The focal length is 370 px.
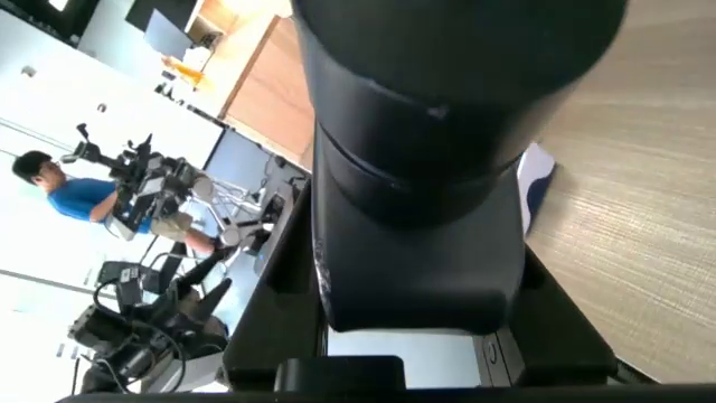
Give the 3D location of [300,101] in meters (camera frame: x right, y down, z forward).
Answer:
(-0.165, -0.282, 1.053)

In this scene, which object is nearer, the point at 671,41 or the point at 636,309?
the point at 636,309

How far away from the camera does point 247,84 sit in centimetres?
98.5

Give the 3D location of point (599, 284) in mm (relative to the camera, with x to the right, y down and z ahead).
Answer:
(243, 86, 365)

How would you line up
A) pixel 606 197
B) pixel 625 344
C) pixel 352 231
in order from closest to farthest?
pixel 352 231 < pixel 625 344 < pixel 606 197

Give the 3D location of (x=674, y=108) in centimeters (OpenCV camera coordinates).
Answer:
(33.2, -9.5, 38.0)

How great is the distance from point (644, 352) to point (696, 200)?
0.480ft

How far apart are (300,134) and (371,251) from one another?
1.05m

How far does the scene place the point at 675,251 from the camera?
0.33 metres

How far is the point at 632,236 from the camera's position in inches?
14.18

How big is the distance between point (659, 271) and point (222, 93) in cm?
104.8

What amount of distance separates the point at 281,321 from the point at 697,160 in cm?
43.7

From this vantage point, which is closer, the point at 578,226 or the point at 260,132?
the point at 578,226

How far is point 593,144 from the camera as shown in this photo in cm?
43.0

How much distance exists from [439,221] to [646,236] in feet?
1.28

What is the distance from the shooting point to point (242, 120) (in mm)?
1003

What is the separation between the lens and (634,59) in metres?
0.44

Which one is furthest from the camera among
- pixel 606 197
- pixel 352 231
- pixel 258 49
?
pixel 258 49

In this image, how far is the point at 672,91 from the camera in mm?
388

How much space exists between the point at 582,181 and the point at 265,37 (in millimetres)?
845

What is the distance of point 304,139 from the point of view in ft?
3.57

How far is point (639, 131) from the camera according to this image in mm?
396
